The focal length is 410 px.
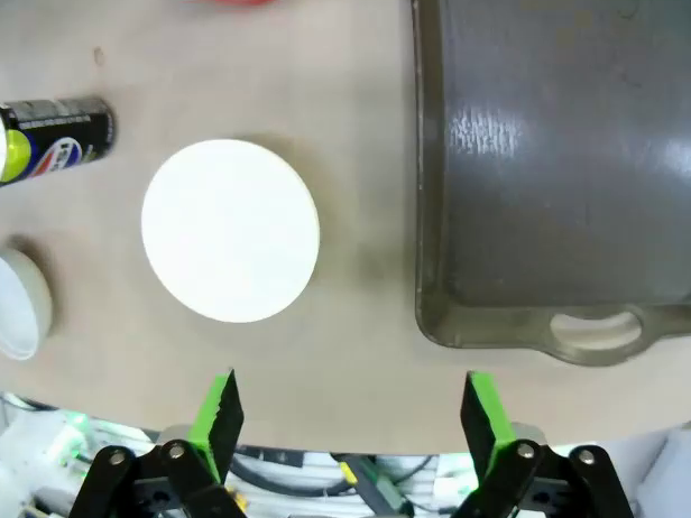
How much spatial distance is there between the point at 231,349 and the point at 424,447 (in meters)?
0.188

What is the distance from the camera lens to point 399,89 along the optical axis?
23.6cm

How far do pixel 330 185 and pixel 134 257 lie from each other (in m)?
0.167

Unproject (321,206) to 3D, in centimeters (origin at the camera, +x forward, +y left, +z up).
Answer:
(26.6, 1.6, 3.4)

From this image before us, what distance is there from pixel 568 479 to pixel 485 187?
0.649 feet

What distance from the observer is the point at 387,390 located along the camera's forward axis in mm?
310

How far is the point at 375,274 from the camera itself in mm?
278

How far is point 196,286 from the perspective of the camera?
239 millimetres

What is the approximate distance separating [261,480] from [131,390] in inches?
12.46

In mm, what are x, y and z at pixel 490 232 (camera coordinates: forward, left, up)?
(257, -96, 18)

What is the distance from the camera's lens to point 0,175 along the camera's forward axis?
16.0cm

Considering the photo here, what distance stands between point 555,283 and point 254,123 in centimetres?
23.4

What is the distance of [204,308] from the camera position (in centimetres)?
24.3

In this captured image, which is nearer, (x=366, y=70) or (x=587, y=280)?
(x=366, y=70)

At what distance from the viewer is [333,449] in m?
0.340

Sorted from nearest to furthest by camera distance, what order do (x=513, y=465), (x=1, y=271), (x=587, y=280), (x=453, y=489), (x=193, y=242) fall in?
(x=513, y=465)
(x=193, y=242)
(x=587, y=280)
(x=1, y=271)
(x=453, y=489)

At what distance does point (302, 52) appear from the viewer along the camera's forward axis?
0.765ft

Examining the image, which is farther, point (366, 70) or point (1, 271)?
point (1, 271)

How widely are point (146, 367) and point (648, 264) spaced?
16.90 inches

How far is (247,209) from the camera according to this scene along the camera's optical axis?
0.223m

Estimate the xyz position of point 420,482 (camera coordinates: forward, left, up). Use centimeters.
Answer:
(53.3, -11.0, -33.0)

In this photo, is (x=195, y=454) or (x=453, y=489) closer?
(x=195, y=454)

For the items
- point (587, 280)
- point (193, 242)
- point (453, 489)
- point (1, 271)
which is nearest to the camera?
point (193, 242)
